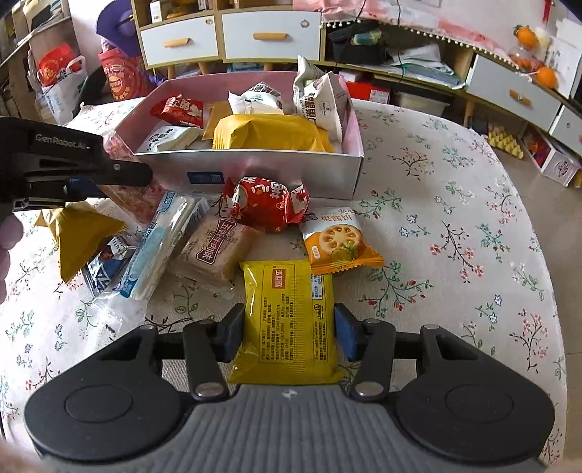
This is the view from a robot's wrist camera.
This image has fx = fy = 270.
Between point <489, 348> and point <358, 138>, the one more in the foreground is point <489, 348>.
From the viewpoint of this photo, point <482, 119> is 0.722 m away.
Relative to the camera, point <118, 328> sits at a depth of 0.157 m.
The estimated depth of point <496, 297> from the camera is 0.170 m.
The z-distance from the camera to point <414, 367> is 0.145 m.
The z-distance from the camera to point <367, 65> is 0.784 m.
